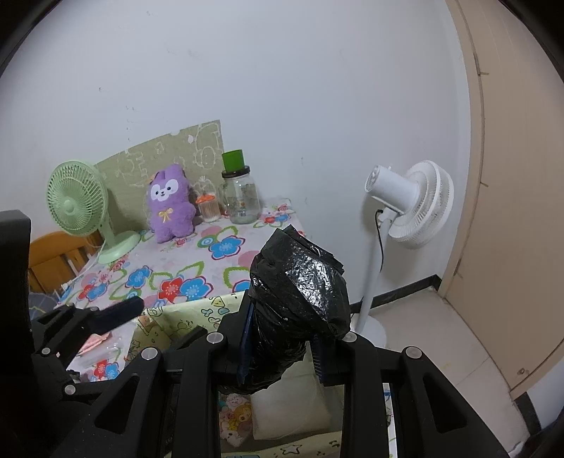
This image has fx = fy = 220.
the spot at pixel (230, 98) range from camera (cm) ... 51.8
the spot at pixel (291, 311) range from camera (cm) ... 8.4
the spot at pixel (177, 249) range from camera (cm) ... 50.1
the spot at pixel (282, 168) range from camera (cm) ... 65.1
the spot at pixel (299, 111) range from camera (cm) ... 56.7
the spot at pixel (411, 308) range from camera (cm) ... 104.7
the spot at pixel (444, 332) z-depth (cm) ... 84.7
